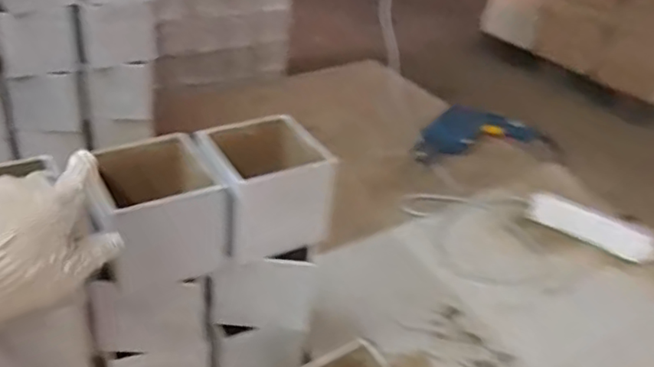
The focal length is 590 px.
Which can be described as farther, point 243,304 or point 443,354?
point 443,354

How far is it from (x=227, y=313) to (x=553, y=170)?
899 mm

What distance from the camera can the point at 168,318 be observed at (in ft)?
2.105

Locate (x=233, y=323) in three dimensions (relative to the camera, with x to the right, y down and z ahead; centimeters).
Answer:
(-11.2, 16.5, 68.8)

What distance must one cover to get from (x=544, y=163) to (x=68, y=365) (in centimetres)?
106.7

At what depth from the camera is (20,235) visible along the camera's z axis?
349 mm

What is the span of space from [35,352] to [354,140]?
90.1cm

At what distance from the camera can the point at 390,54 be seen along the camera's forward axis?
1534mm

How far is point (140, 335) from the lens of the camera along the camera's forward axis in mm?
639

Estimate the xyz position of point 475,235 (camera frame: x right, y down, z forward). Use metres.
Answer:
(0.251, 0.090, 1.049)

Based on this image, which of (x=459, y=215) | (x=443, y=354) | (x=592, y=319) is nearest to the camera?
(x=443, y=354)

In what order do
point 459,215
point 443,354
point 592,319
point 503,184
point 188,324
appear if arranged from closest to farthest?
point 188,324 → point 443,354 → point 592,319 → point 459,215 → point 503,184

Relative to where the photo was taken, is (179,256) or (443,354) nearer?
(179,256)

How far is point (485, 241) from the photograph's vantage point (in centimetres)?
104.1

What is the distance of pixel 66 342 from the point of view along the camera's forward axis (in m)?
0.593

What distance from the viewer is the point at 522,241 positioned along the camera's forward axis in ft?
3.445

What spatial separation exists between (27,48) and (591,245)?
997 millimetres

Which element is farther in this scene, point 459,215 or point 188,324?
point 459,215

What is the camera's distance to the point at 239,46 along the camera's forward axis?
1.962 meters

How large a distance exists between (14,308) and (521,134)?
118.2 cm

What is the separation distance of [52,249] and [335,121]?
3.645ft

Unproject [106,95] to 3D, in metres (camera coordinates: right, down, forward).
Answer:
(-0.391, -0.155, 1.013)

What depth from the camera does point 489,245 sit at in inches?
40.78
